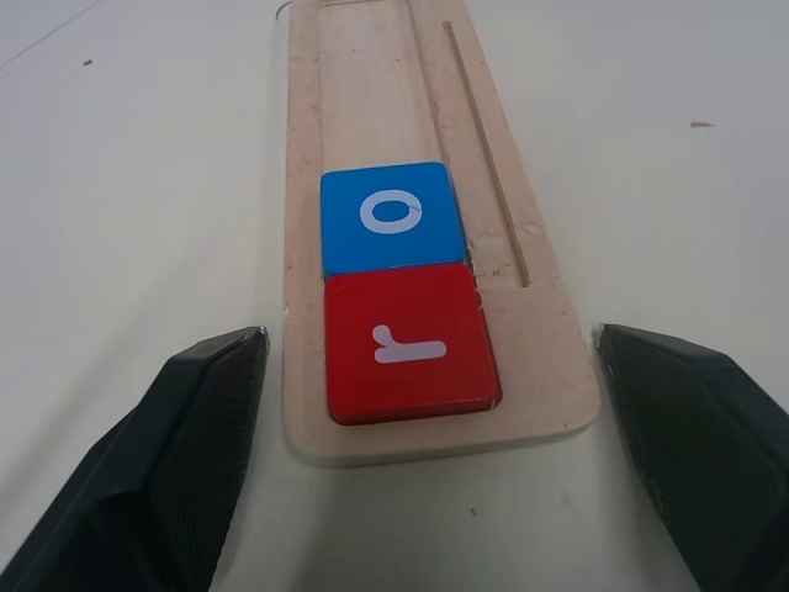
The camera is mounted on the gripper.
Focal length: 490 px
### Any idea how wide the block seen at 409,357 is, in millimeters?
Best guess: 30 mm.

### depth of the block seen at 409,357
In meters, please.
0.089 m.

